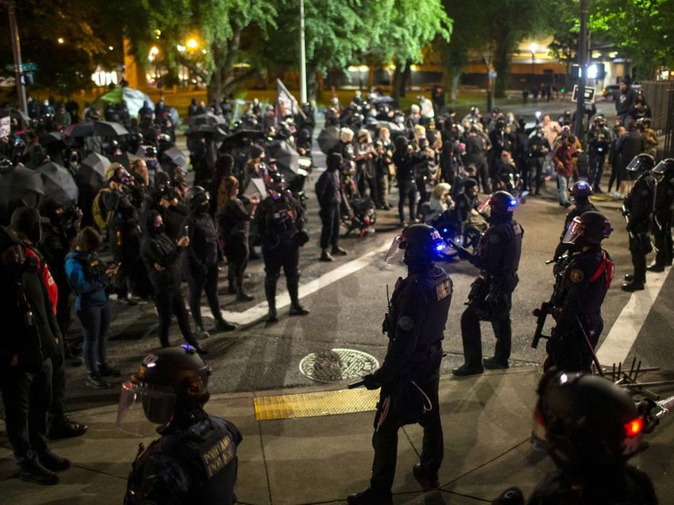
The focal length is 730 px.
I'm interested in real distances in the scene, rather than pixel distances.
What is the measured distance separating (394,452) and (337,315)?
4.43 m

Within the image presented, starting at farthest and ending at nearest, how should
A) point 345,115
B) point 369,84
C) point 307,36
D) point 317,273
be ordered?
1. point 369,84
2. point 307,36
3. point 345,115
4. point 317,273

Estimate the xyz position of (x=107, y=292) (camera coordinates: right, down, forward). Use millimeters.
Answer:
(-2617, 457, 8324)

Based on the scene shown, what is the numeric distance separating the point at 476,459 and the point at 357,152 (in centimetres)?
996

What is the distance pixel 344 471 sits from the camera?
5613 millimetres

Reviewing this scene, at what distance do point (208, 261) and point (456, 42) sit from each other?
132ft

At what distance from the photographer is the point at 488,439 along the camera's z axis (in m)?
6.07

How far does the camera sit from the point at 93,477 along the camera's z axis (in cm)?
558

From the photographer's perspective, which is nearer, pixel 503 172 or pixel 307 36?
pixel 503 172

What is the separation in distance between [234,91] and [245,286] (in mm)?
28622

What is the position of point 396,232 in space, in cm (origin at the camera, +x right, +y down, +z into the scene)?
(114, -38, 1405)

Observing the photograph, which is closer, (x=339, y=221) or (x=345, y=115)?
(x=339, y=221)

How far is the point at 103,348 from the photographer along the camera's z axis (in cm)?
746

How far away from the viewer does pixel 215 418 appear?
3.39 meters

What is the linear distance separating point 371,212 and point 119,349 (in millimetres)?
6418

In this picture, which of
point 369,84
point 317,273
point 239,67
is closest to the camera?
point 317,273

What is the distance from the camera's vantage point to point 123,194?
31.1 feet

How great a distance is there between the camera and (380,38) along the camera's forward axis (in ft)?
113

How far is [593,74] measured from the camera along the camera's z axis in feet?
86.3

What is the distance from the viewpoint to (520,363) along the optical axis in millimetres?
7751

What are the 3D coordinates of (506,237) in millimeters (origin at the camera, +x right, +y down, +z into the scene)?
(1672, -147, 7195)

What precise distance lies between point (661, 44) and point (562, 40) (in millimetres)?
30516

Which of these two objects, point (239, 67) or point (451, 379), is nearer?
point (451, 379)
